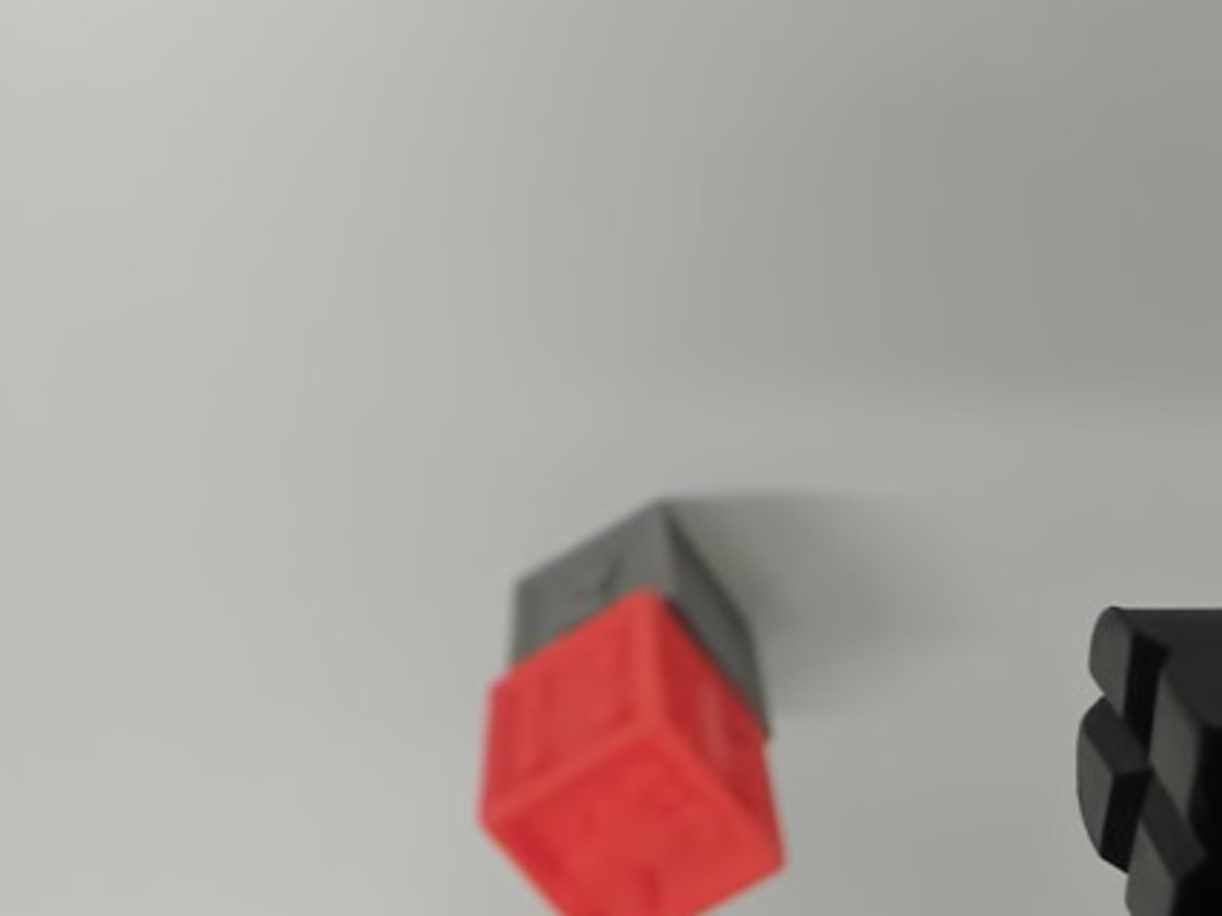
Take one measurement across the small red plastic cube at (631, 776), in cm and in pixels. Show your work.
Physical size: about 7.3 cm
Edges: (508, 853), (744, 707)
Apparent size = sqrt((744 - 508)^2 + (853 - 707)^2) = 278 px
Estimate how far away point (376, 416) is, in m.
0.431
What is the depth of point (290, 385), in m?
0.428
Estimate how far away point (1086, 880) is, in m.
0.476
